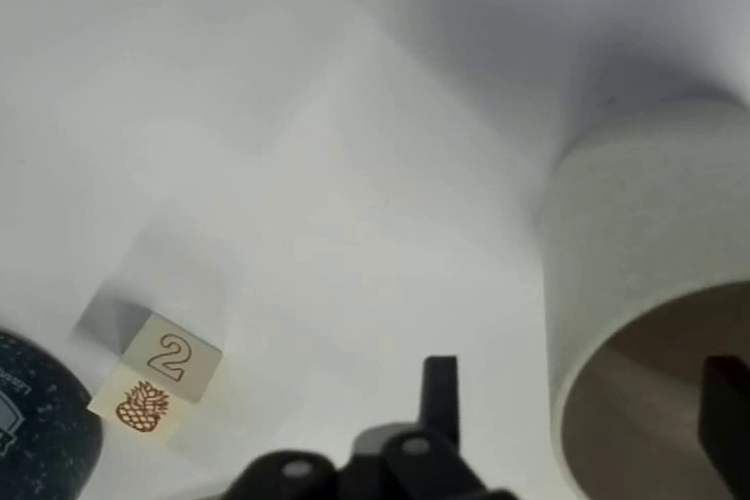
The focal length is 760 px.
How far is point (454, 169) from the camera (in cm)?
23.7
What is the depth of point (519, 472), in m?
0.317
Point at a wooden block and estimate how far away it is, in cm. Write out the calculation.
Location: (157, 381)
Endpoints: (127, 427), (190, 334)
Apparent span = sqrt((190 - 127)^2 + (427 - 334)^2) = 112 px
Actual span: about 3.9 cm
Depth = focal length * actual span / apparent span = 760 * 3.9 / 112 = 26.5 cm
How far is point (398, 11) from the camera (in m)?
0.210
